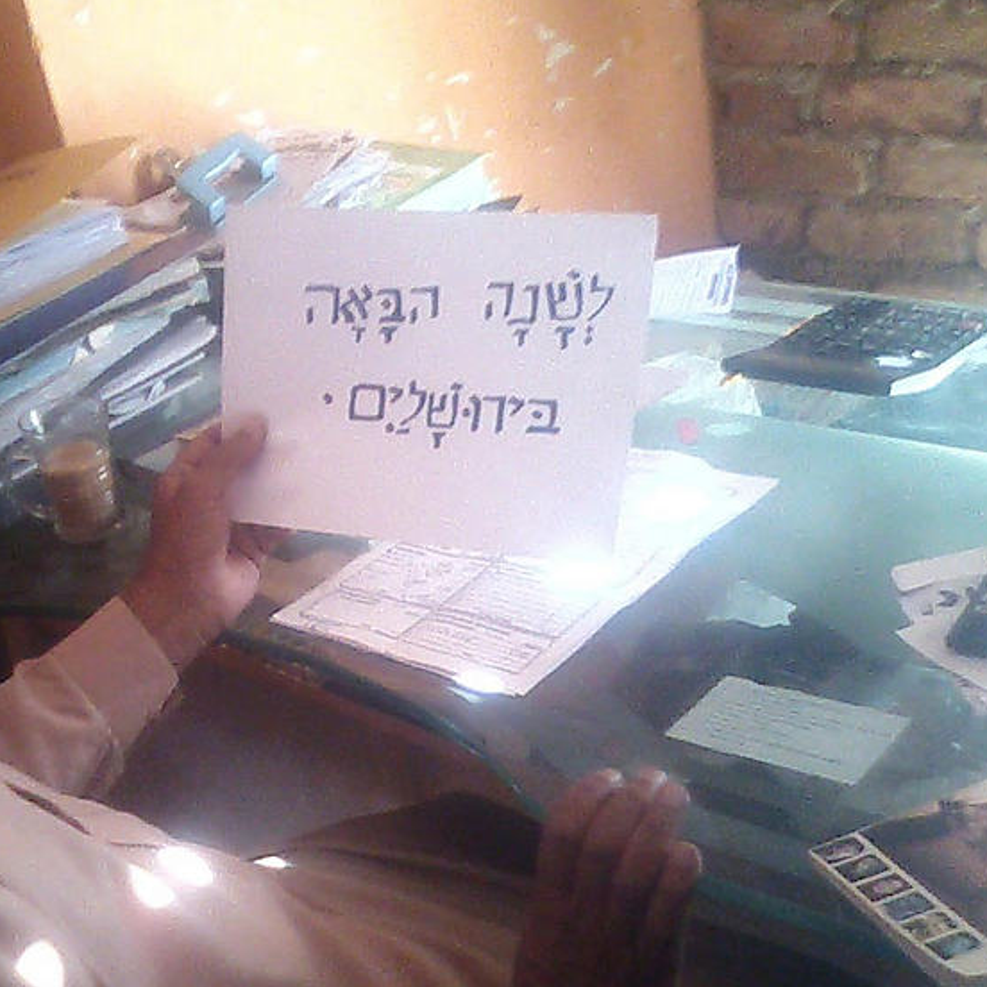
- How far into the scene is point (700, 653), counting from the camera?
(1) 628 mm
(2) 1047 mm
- 2
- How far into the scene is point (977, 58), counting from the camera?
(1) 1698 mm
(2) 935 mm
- 1
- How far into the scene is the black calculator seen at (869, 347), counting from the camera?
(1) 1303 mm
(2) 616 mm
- 1
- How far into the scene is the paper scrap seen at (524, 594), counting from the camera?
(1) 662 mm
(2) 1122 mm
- 2
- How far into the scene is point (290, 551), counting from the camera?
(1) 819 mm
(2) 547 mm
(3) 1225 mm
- 3
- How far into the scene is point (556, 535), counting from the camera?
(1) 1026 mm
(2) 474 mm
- 1
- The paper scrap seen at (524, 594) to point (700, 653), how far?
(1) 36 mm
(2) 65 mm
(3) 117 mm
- 3
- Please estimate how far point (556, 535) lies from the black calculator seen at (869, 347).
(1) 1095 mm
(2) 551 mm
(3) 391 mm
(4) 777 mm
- 3
